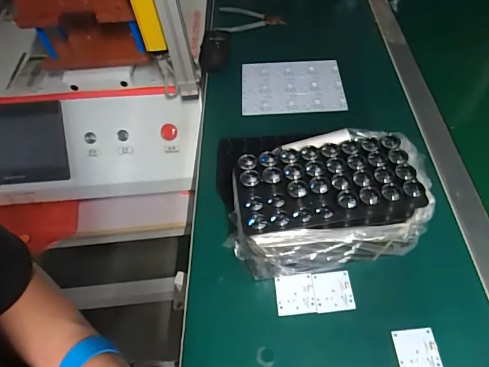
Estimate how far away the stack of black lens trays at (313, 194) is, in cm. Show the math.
Edges: (220, 199), (430, 179)
True size ≈ 25.0 cm
Size in pixels = √((430 − 220)² + (199 − 179)²) = 211 px
Focal length ≈ 400 px
Depth = focal length × true size / size in pixels = 400 × 25.0 / 211 = 47.4 cm
